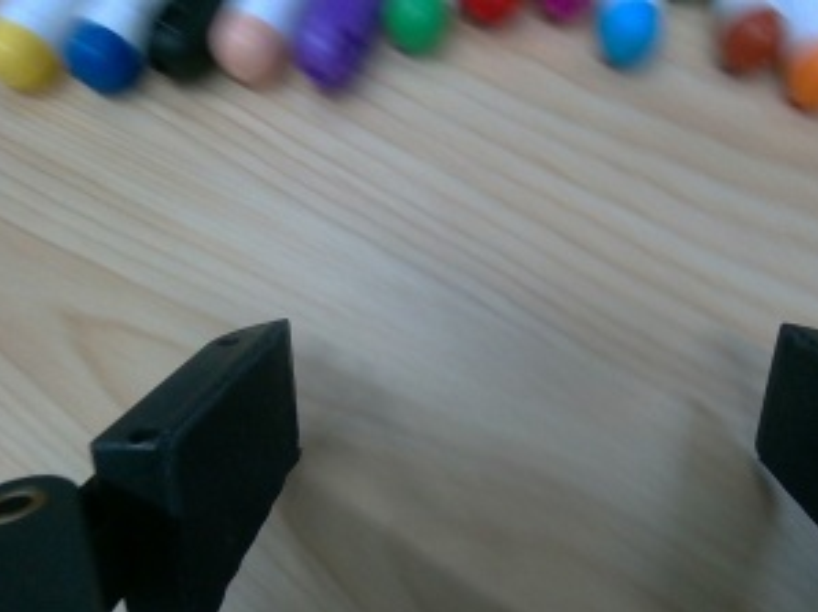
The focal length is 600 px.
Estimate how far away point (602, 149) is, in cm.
13.7
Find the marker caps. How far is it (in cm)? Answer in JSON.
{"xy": [341, 31], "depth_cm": 13.5}
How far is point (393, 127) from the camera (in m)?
0.140
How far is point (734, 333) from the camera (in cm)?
11.5
